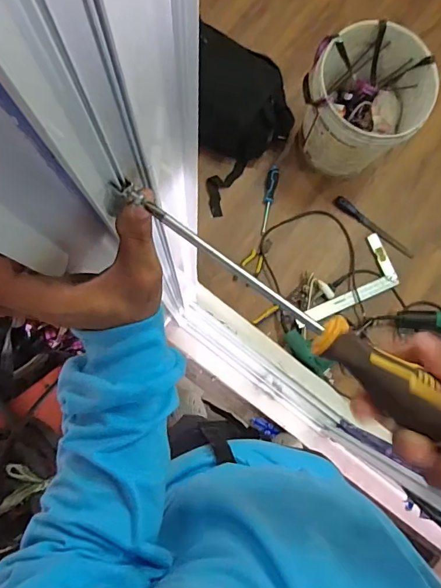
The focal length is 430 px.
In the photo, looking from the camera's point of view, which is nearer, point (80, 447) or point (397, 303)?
point (80, 447)

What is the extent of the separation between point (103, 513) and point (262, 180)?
1214 millimetres

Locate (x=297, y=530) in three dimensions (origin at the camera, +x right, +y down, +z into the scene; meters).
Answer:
(0.056, 0.170, 0.302)

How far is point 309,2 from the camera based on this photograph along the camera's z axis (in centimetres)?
154.0

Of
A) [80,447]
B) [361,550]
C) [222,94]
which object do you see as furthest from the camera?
[222,94]

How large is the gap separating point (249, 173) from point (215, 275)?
34.7 cm

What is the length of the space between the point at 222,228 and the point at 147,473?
42.66 inches

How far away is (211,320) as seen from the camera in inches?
49.66

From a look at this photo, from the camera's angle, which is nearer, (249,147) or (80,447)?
(80,447)

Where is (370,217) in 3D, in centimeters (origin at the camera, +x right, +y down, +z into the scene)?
(48.9, -24.8, 140.4)

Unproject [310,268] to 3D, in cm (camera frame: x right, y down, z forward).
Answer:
(28.4, -7.9, 135.0)

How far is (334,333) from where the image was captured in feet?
0.762

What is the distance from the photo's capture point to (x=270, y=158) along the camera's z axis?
54.46 inches

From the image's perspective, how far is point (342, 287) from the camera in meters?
1.336

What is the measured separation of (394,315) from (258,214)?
0.536 m

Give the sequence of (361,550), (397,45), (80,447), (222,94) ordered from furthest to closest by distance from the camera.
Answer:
(222,94)
(397,45)
(80,447)
(361,550)

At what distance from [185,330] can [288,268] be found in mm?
374

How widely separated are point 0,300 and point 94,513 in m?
0.169

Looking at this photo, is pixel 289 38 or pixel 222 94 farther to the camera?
pixel 289 38

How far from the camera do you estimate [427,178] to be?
1438mm

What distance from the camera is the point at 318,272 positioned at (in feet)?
4.424

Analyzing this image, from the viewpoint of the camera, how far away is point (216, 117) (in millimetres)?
1368

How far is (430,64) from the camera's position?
3.740 ft
